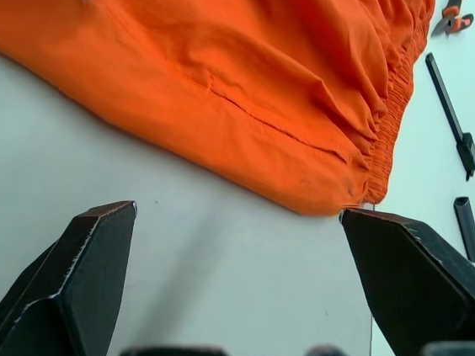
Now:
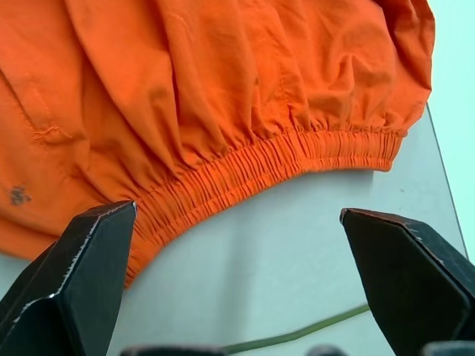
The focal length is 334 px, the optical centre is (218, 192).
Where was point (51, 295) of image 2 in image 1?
on the gripper
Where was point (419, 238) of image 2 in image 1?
on the gripper
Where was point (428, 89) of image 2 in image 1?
hidden
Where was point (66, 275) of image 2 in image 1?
on the gripper
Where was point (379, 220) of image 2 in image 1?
on the gripper
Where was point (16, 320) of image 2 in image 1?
on the gripper
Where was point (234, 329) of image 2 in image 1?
out of view
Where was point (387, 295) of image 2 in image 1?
on the gripper
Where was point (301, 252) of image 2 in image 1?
out of view
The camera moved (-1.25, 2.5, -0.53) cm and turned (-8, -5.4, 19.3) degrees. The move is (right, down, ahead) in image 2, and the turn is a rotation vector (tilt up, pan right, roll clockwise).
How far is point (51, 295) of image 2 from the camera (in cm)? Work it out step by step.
Same point in image 1: it moves with the camera, so can't triangulate
Depth by eye ≈ 5.6 cm
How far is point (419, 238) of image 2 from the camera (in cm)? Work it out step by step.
Same point in image 1: it moves with the camera, so can't triangulate
Depth by eye ≈ 6.9 cm
